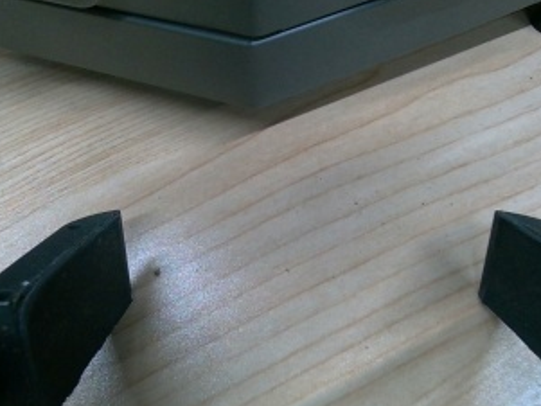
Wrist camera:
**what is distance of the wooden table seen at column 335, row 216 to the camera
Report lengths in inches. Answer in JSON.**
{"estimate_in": 6.0}

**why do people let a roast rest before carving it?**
resting lets the juices settle back into the meat so it stays moist when sliced.

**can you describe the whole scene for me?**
the view looks down at a pale wooden surface with visible grain and a few small dark specks. a dark grey object with an angular corner sits at the top, and two black gripper fingers poke in from the left and right. there's nothing held between the fingers.

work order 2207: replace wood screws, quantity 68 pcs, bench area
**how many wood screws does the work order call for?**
68 pcs

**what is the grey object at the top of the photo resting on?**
it's resting on a light wooden surface.

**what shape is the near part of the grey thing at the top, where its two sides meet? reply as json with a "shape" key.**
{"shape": "angular corner"}

